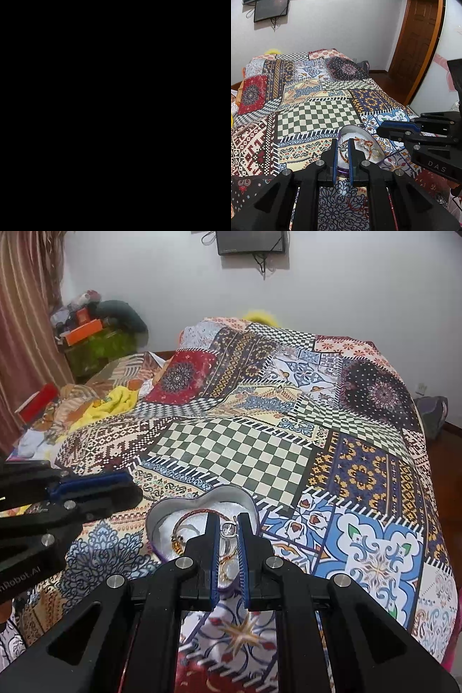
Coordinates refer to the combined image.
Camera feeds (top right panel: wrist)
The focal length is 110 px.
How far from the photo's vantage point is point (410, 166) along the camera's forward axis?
0.18 meters

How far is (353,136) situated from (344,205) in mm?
133

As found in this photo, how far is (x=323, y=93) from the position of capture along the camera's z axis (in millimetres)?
324

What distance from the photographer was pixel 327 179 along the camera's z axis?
0.07 meters

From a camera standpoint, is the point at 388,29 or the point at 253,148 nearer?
the point at 253,148

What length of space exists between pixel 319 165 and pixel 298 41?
1445 mm

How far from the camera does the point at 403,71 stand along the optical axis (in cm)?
171.3

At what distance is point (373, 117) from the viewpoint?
296 millimetres

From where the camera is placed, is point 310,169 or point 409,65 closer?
point 310,169

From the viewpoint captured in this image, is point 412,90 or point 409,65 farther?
point 409,65

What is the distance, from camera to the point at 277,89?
0.43m

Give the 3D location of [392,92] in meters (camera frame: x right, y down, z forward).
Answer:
(0.780, -0.387, 1.688)

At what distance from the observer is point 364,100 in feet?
1.14

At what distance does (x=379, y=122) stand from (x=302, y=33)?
1.36m

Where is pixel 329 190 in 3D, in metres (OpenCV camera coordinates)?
(-0.027, 0.123, 0.146)

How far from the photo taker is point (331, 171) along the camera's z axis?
0.07 metres

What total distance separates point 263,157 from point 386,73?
243.0cm
